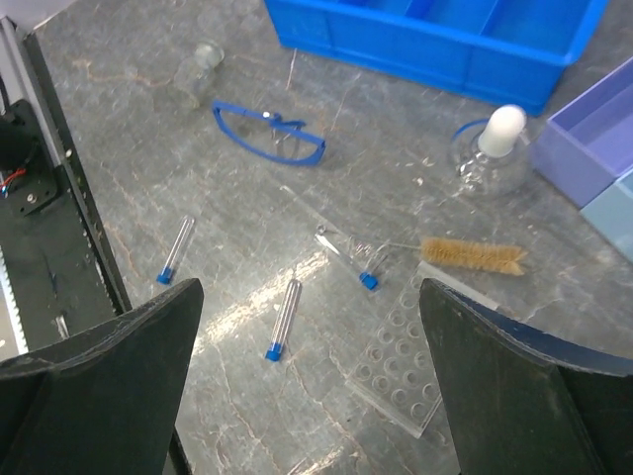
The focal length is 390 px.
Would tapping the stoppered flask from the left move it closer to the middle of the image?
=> no
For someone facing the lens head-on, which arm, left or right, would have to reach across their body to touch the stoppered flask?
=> right
